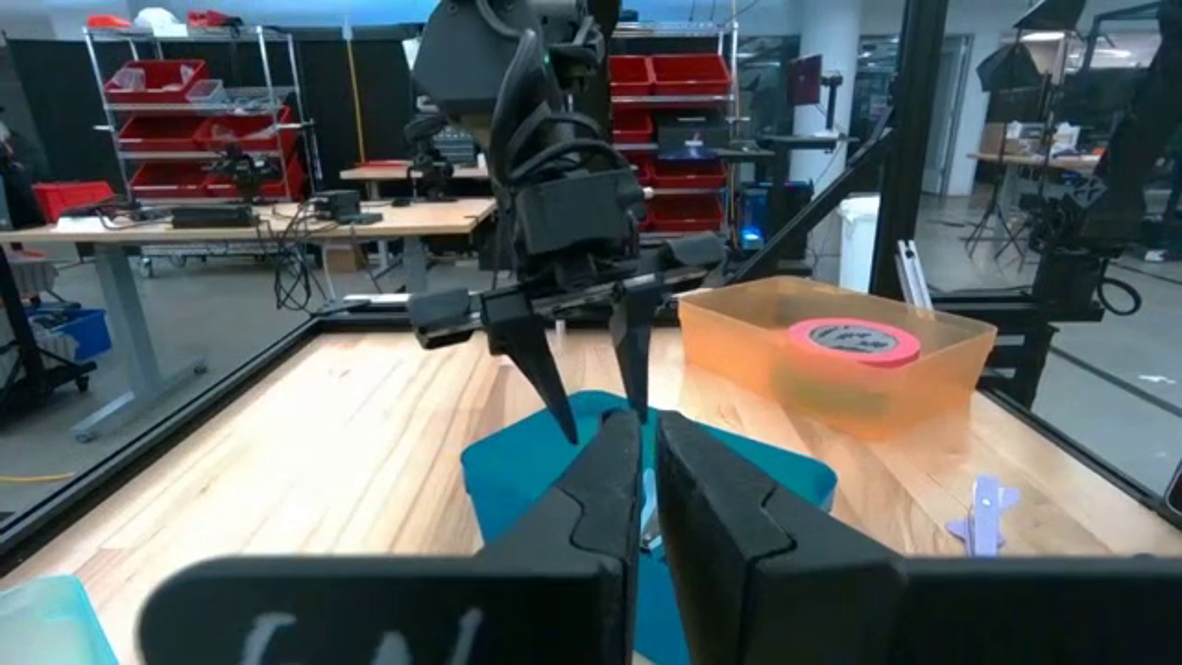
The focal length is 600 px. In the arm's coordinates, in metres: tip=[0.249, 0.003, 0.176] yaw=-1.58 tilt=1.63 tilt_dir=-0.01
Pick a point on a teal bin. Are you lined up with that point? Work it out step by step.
Teal bin: pixel (514, 460)
Where the gripper would land if it went straight down: below the picture
Error right in the picture ≈ -0.062 m
Error up in the picture ≈ 0.235 m
Picture right, in the arm's axes = (cos(yaw), sin(yaw)) = (cos(-1.58), sin(-1.58)) = (-0.009, -1.000)
Picture up, in the arm's axes = (-sin(yaw), cos(yaw)) = (1.000, -0.009)
Move = error right * picture right + error up * picture up = -0.062 * (-0.009, -1.000) + 0.235 * (1.000, -0.009) = (0.236, 0.060) m
New position = tip + move = (0.249, 0.003) + (0.236, 0.060) = (0.485, 0.063) m
Distance to move = sqrt(0.236^2 + 0.060^2) = 0.244 m
Lined up (within 0.02 m)? 0.244 >= 0.02, so no
